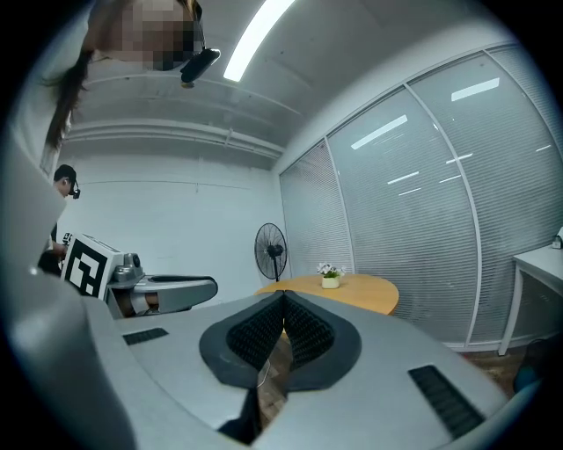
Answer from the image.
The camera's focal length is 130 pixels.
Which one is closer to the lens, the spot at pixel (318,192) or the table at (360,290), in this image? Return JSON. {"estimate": "table at (360,290)"}
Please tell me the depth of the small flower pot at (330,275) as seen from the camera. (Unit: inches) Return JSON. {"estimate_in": 34.8}
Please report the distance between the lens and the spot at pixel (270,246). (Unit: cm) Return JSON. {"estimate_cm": 180.8}
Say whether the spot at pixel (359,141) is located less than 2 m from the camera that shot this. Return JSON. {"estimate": true}
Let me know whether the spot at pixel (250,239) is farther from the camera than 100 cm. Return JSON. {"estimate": true}
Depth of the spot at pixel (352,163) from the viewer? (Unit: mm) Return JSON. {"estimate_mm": 1248}
